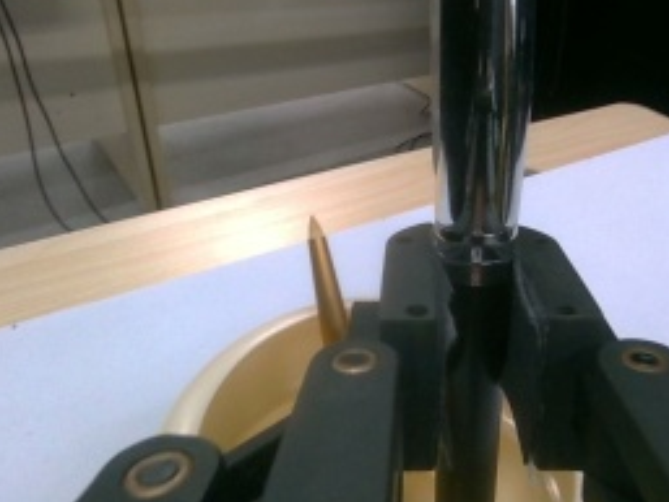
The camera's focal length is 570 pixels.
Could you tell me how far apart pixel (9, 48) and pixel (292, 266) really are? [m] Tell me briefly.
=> The distance of pixel (9, 48) from pixel (292, 266) is about 1.098 m.
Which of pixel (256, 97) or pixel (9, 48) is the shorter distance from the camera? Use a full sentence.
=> Between pixel (256, 97) and pixel (9, 48), the one closer to the camera is pixel (9, 48).
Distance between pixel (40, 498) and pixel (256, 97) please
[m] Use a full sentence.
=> Measured in 3D, the distance from pixel (40, 498) to pixel (256, 97) is 1.396 m.
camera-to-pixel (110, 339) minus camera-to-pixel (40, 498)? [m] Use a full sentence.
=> The depth offset of pixel (110, 339) relative to pixel (40, 498) is 0.060 m.
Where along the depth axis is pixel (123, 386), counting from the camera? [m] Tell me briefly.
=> Looking through the camera, pixel (123, 386) is about 0.252 m away.
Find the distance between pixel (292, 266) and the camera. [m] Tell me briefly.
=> From the lens, pixel (292, 266) is about 0.317 m away.
